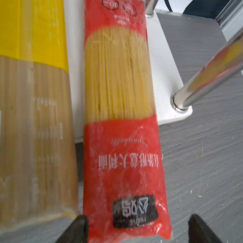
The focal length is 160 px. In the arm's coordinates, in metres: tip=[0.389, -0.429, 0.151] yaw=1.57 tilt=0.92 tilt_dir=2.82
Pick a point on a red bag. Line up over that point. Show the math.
Red bag: at (124, 144)
Where the gripper would land: (118, 222)
Offset right in the image ≈ 0.005 m
Offset up in the image ≈ 0.058 m
Image right, in the arm's axes = (cos(yaw), sin(yaw)) = (cos(1.57), sin(1.57)) = (0.001, 1.000)
Image up, in the arm's axes = (-sin(yaw), cos(yaw)) = (-1.000, 0.001)
Move = offset right · image right + offset up · image up = 0.005 · (0.001, 1.000) + 0.058 · (-1.000, 0.001) = (-0.058, 0.005) m
New position = tip + move = (0.389, -0.429) + (-0.058, 0.005) = (0.331, -0.424) m
Distance to move = √((-0.058)² + 0.005²) = 0.058 m
Lined up before moving (within 0.02 m)? 0.058 ≥ 0.02, so no
